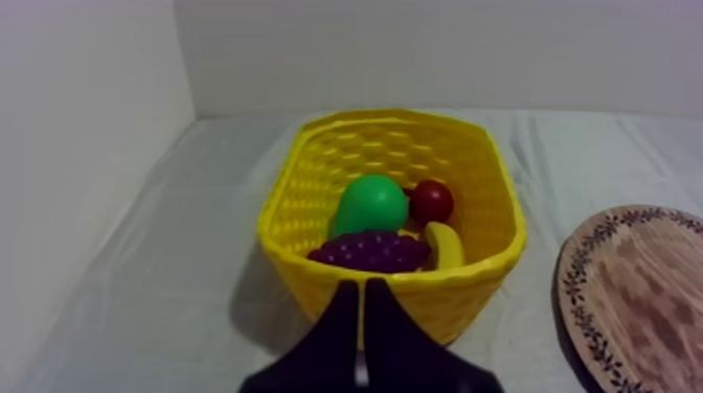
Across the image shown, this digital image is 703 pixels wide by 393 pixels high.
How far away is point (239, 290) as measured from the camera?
14.92 inches

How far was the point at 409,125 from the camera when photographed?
0.419m

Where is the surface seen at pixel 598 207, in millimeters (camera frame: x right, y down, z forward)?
(293, 9, 415)

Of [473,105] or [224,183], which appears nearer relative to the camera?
[224,183]

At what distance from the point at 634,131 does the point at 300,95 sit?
58.2cm

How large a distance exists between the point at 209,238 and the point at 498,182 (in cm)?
31.8

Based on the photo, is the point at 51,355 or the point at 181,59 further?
the point at 181,59

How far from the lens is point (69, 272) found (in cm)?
38.9

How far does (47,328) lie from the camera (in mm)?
338

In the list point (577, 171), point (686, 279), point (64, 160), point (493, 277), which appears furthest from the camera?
point (577, 171)

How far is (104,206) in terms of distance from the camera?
18.23 inches

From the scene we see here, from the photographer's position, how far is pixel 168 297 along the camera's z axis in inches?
14.84

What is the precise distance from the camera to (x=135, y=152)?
53.7cm

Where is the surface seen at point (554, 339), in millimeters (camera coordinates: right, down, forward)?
(169, 116, 291)

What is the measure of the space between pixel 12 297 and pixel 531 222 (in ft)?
1.837

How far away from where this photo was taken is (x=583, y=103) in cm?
61.8

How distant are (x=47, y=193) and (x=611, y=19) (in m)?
0.850

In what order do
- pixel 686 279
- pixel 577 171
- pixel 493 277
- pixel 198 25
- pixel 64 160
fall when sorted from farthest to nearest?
pixel 198 25, pixel 577 171, pixel 64 160, pixel 686 279, pixel 493 277

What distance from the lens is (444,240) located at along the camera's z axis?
0.361 metres

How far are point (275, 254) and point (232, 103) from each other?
1.743 feet

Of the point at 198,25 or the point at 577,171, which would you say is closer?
the point at 577,171

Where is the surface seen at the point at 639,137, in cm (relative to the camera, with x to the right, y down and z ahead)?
(47.3, -10.3, 53.4)

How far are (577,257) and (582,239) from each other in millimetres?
28
